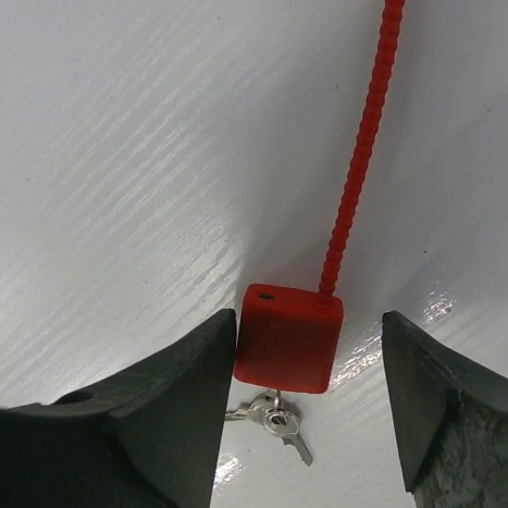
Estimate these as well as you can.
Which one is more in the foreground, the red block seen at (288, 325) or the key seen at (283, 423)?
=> the red block
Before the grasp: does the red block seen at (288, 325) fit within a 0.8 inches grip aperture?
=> no
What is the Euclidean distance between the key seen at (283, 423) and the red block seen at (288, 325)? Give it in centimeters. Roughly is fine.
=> about 6 centimeters
